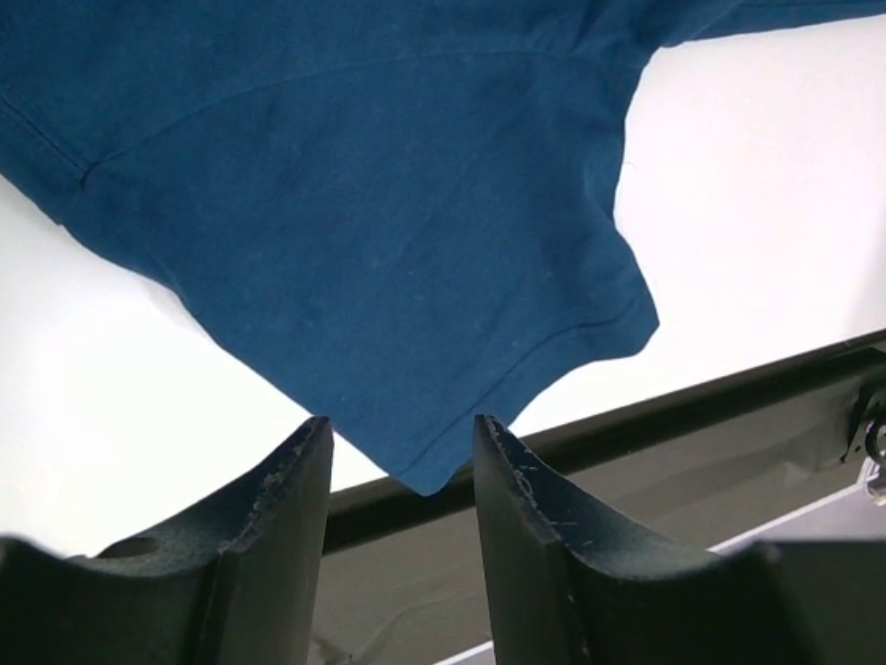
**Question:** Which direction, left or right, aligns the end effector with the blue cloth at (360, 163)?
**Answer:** In this image, the blue cloth at (360, 163) sits on the gripper's left.

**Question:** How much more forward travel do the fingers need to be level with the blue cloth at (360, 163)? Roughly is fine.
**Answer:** The forward distance from the fingertips along the gripper's pointing direction to the blue cloth at (360, 163) is 11 cm.

